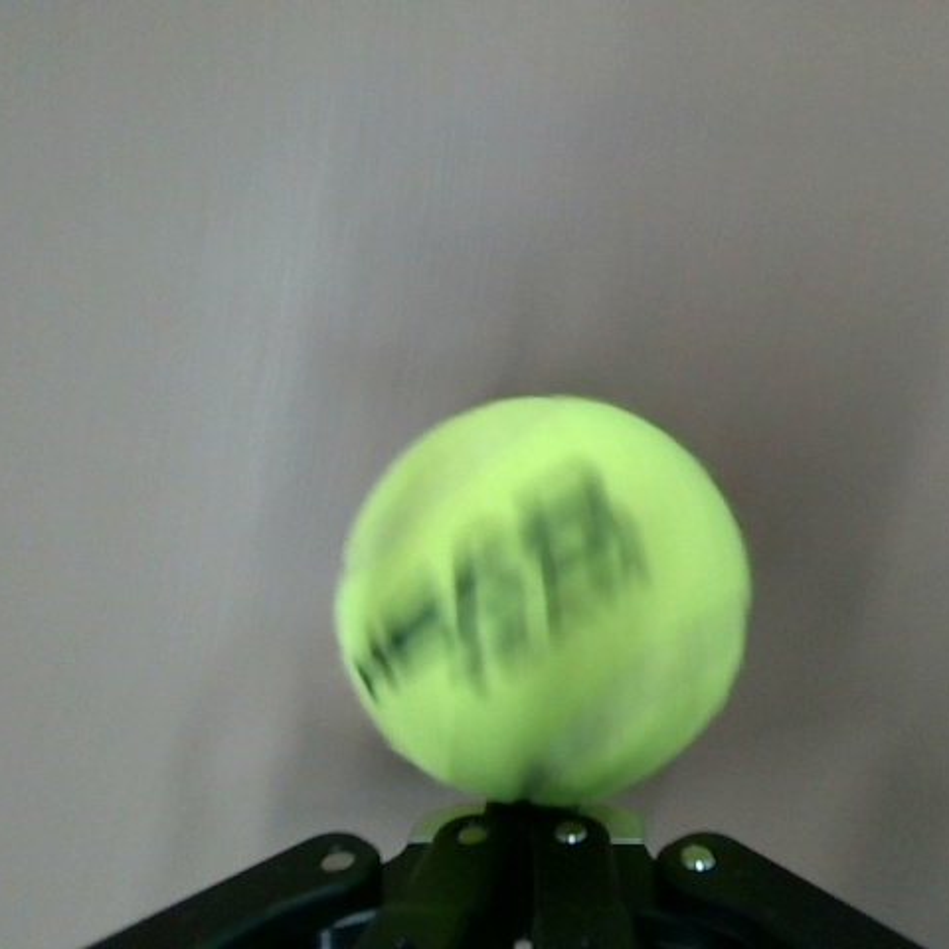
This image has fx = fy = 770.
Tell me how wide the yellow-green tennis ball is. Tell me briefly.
The yellow-green tennis ball has a width of 69 millimeters.
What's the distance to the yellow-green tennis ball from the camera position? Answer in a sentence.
From the look of it, the yellow-green tennis ball is 116 millimeters from the camera.
